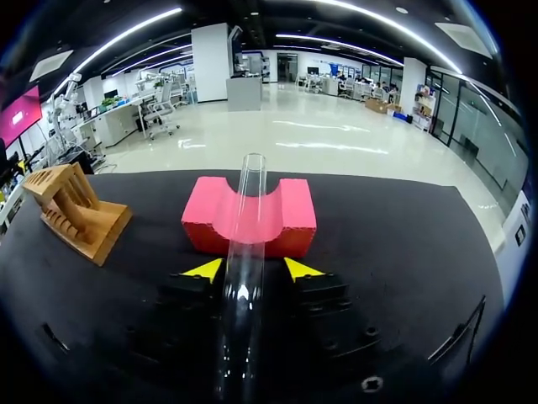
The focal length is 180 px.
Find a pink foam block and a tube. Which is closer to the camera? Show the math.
Pink foam block: pixel (287, 222), depth ≈ 9.9 cm
Tube: pixel (239, 320), depth ≈ 7.0 cm
Comparison: 7.0 < 9.9
Closer to the camera: tube
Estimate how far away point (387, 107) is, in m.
3.901
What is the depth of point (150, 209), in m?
0.157
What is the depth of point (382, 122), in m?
3.312
